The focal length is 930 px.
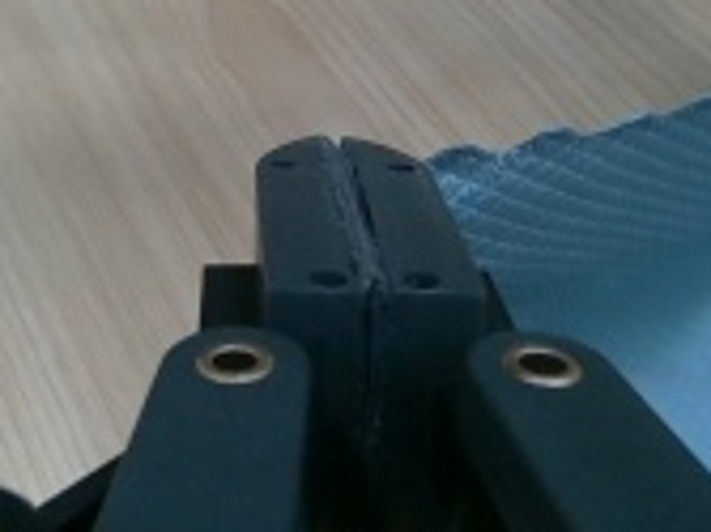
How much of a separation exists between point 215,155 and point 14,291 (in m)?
0.054

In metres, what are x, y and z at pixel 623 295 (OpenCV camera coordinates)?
(0.054, 0.006, 0.197)

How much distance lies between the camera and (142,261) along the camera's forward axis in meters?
0.188

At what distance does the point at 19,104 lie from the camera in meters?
0.207

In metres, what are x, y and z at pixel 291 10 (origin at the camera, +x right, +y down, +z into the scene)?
(-0.017, -0.066, 0.235)

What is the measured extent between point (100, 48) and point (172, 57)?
0.72 inches

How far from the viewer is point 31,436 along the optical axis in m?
0.165

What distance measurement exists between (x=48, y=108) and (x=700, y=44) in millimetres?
165

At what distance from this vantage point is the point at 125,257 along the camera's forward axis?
188 mm

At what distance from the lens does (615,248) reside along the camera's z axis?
0.638ft

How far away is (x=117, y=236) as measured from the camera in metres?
0.190

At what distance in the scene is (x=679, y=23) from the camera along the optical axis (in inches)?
9.77

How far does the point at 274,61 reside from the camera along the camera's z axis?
224mm

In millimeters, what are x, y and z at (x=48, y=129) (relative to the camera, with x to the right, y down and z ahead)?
(-70, -31, 204)

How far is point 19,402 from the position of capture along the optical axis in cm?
16.8
